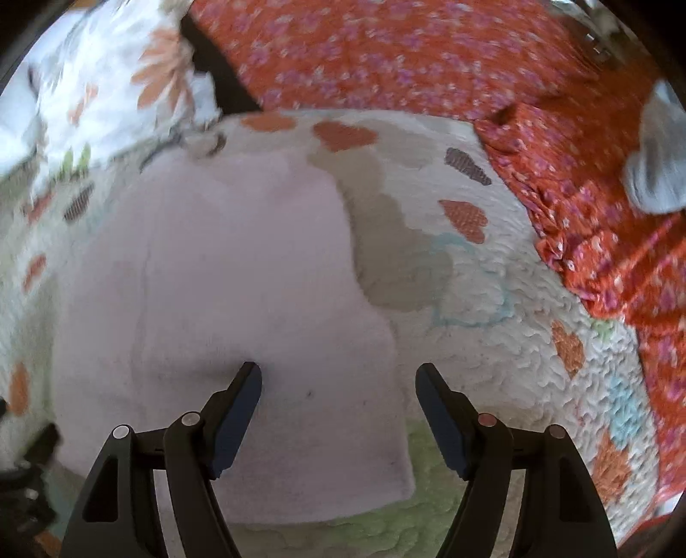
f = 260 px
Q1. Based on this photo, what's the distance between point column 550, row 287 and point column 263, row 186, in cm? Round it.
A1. 29 centimetres

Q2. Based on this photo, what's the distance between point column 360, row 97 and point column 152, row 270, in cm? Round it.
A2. 43 centimetres

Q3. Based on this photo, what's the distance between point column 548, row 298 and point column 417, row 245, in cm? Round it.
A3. 15 centimetres

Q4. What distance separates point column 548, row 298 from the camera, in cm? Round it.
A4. 21 centimetres

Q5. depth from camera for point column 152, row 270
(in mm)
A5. 130 millimetres

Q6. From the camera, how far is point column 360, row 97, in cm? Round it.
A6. 36 centimetres

